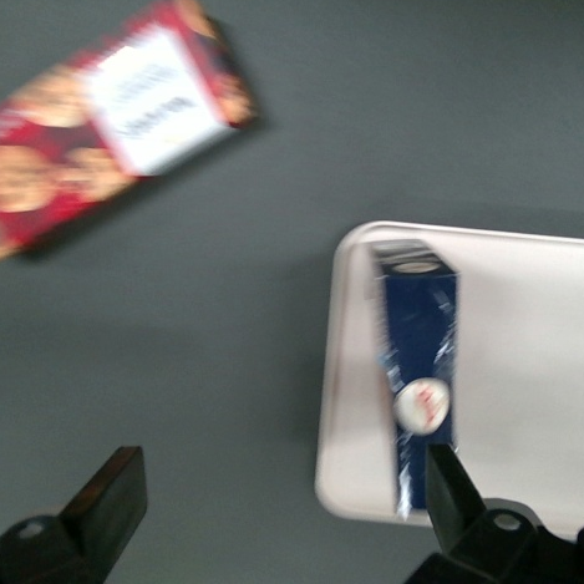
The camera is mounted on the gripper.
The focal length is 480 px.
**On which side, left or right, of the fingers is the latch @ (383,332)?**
I don't see the latch anywhere in the frame.

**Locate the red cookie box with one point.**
(85,125)

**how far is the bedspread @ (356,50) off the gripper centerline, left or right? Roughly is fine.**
I'd need a view that shows the bedspread, and this one doesn't.

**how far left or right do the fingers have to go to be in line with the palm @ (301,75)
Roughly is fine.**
I don't see any palm in this image.

